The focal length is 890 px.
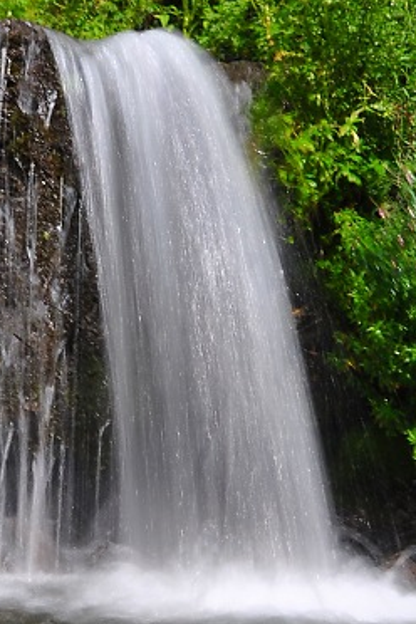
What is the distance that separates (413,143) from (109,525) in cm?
310

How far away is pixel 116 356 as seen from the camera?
18.4 ft

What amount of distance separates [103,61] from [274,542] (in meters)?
3.41

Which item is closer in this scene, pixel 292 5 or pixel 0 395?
pixel 0 395

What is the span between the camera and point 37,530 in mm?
5221

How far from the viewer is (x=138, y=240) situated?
5.81 metres

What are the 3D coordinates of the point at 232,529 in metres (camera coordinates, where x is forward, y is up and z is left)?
(5.41, -1.25, -0.14)

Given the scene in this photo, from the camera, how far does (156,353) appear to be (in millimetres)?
5655

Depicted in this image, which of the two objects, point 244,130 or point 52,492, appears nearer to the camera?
point 52,492

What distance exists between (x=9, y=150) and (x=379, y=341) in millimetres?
2619

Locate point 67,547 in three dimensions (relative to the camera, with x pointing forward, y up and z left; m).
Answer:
(5.23, -1.32, 0.80)

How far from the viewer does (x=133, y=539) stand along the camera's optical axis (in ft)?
17.4

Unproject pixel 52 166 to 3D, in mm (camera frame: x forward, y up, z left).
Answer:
(5706, 947, 1013)

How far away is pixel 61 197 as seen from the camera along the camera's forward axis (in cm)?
570

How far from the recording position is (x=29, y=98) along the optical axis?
5752 millimetres

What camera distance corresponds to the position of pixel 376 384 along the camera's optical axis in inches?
229

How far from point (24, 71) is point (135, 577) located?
323 cm

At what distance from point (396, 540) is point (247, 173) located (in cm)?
258

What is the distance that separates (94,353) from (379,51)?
278 centimetres

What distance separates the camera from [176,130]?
20.2 feet

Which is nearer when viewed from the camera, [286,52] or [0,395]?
[0,395]
